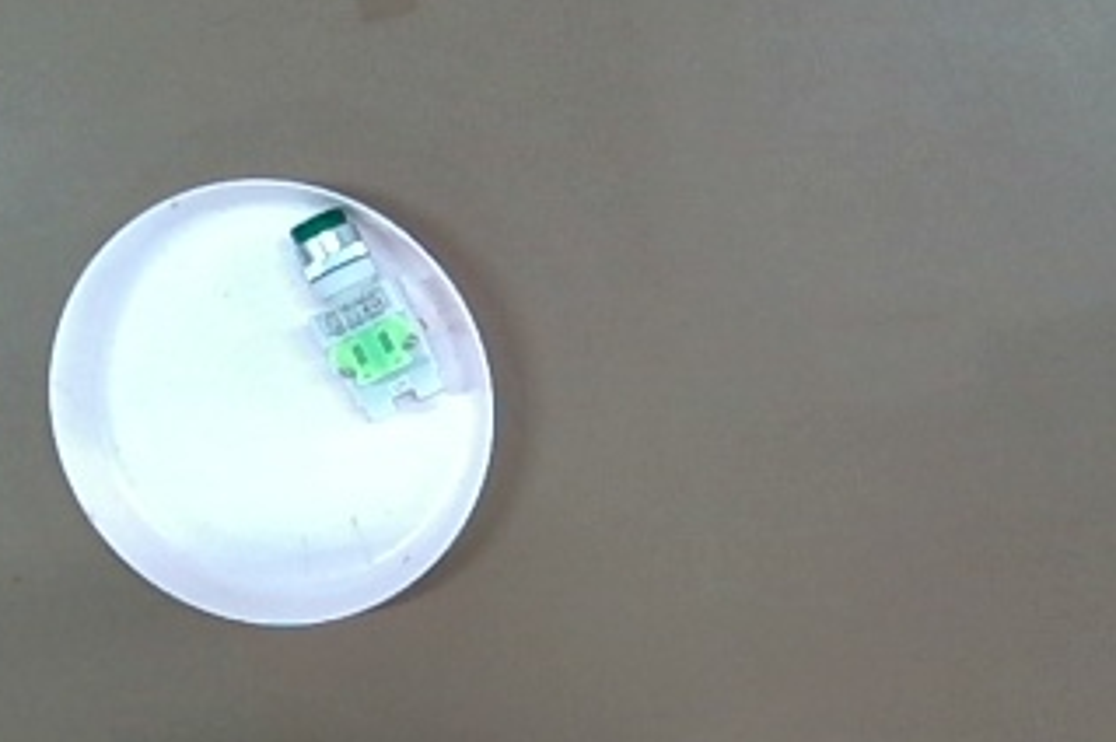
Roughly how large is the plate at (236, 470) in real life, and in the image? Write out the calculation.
Physical size ~ 18.5 cm
Edge pixels: (271, 180), (271, 624)
Apparent size = 624 - 180 = 444 px
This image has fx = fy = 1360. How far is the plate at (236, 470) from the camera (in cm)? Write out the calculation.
Distance from the camera = focal length * physical size / apparent size = 1360 * 18.5 / 444 = 56.7 cm
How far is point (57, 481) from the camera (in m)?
0.586
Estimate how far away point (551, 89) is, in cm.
54.4
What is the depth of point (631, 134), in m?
0.548
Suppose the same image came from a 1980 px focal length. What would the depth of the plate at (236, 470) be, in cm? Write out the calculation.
Distance from the camera = focal length * physical size / apparent size = 1980 * 18.5 / 444 = 82.5 cm
